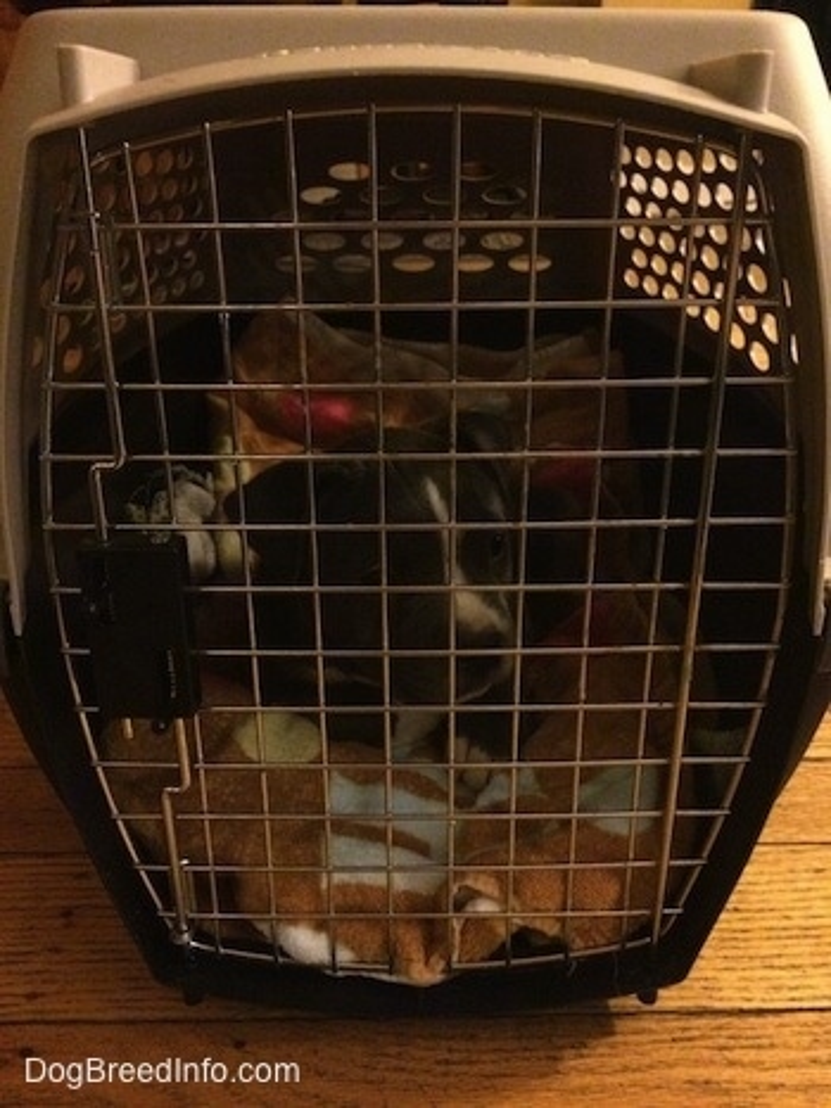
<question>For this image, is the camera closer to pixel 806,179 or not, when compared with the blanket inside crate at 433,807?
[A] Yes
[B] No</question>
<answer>[A] Yes</answer>
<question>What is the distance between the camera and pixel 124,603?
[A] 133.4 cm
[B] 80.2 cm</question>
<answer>[B] 80.2 cm</answer>
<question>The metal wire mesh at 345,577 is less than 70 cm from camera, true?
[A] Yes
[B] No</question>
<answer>[B] No</answer>
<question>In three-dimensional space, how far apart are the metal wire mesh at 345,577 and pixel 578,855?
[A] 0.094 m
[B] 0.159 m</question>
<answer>[B] 0.159 m</answer>
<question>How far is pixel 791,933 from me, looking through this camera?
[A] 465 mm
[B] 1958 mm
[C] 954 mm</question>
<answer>[C] 954 mm</answer>
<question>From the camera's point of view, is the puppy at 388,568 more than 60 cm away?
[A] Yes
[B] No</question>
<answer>[A] Yes</answer>
